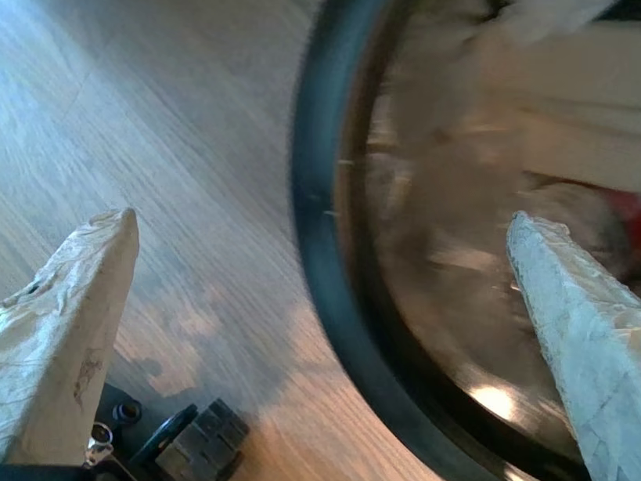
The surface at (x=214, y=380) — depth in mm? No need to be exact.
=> 575mm
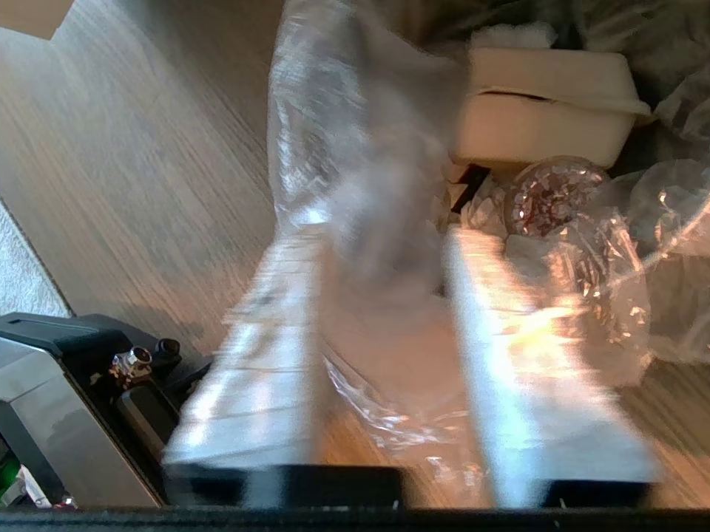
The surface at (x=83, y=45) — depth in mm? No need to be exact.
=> 687mm
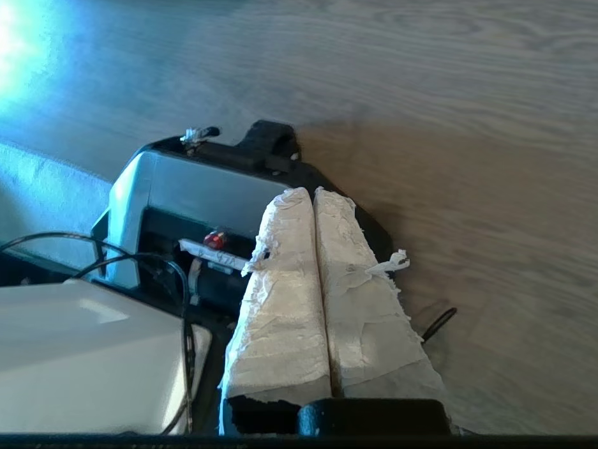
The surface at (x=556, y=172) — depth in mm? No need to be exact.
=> 615mm
